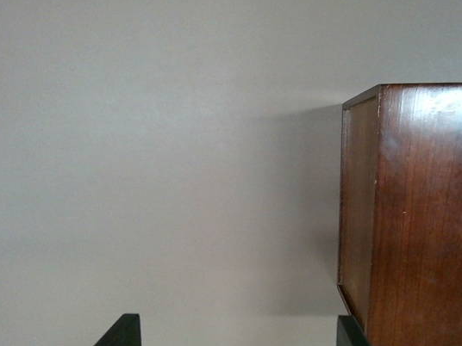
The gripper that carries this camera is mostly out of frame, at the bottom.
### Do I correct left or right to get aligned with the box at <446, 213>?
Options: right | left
right

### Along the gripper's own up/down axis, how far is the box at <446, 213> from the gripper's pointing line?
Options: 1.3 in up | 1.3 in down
1.3 in up

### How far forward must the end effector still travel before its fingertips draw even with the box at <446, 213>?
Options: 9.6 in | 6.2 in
9.6 in

